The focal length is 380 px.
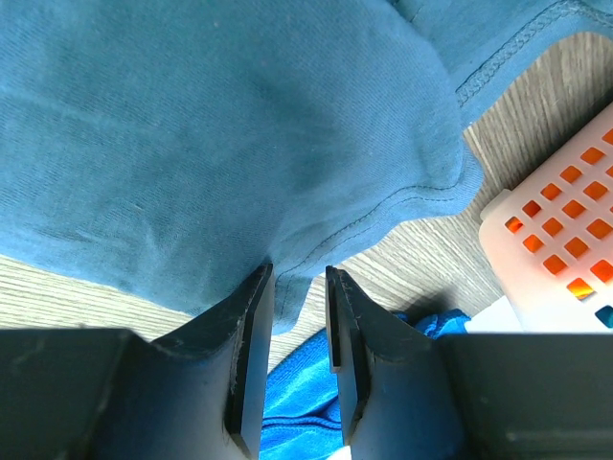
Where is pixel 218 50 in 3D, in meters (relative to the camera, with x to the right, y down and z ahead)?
(-0.020, -0.040, 0.082)

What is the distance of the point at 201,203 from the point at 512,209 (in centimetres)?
14.7

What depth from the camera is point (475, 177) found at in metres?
0.153

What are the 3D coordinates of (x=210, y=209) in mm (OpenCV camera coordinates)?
(-30, -6, 115)

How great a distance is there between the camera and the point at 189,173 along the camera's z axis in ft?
0.341

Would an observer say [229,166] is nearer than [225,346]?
No

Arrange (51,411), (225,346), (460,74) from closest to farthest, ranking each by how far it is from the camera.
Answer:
(51,411) < (225,346) < (460,74)

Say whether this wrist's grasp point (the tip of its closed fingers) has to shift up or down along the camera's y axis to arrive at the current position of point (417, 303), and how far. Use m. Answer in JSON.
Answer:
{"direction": "down", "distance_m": 0.032}

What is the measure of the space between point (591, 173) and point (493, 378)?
0.166m

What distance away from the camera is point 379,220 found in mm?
157

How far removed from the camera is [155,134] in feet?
0.301

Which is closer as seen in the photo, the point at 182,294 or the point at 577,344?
the point at 577,344

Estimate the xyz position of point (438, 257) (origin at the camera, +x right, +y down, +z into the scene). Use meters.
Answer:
(0.076, 0.016, 0.218)

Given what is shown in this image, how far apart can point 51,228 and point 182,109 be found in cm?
4.6

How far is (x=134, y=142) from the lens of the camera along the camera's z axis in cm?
9.1

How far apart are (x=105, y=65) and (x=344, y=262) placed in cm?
13.1

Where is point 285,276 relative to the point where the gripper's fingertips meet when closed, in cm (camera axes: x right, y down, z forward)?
(-0.7, 0.2, 1.1)

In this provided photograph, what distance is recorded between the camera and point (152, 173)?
0.325ft

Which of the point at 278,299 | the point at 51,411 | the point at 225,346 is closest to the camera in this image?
the point at 51,411

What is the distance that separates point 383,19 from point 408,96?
2.6cm

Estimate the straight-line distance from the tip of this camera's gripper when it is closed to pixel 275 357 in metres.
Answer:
0.099

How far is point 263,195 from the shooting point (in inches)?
4.73

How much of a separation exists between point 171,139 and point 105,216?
0.095 feet

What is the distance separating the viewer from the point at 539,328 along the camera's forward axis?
0.521ft

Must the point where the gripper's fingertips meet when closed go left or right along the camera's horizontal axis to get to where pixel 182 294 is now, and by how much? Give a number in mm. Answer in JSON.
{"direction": "left", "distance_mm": 43}

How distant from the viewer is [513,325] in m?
0.344

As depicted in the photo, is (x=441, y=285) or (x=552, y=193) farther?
(x=441, y=285)
